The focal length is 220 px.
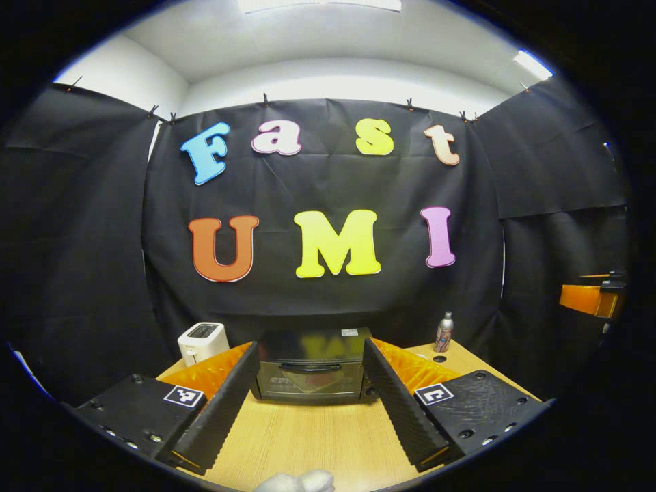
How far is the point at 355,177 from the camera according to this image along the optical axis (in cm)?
86.7

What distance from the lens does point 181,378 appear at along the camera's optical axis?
0.237 feet

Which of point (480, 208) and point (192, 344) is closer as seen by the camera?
point (192, 344)

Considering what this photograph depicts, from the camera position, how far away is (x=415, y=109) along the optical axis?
2.955 ft

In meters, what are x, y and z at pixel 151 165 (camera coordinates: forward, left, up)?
(0.695, 0.804, 0.438)

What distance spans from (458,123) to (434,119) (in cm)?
14.4

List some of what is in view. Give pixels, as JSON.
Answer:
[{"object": "pale wooden desk", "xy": [315, 437]}]

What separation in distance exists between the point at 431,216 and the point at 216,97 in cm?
128.4

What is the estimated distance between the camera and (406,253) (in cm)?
84.6

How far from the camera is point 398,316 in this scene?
0.816 metres

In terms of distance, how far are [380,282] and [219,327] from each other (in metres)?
0.625

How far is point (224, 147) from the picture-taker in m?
0.794

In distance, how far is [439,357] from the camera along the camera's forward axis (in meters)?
0.599

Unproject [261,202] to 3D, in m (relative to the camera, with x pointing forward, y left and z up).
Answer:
(0.815, 0.260, 0.195)

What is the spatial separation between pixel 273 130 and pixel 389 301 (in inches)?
38.03

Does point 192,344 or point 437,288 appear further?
point 437,288

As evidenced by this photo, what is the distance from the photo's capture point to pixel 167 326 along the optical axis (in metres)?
0.700
